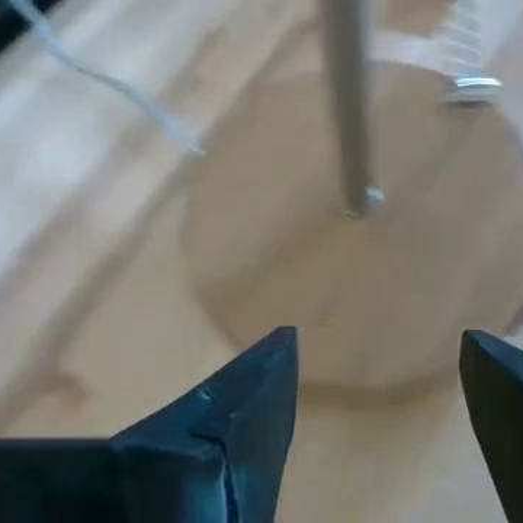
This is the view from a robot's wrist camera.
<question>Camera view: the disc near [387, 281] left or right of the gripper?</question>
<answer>Right.</answer>
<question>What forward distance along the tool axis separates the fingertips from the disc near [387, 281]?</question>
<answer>9.1 centimetres.</answer>
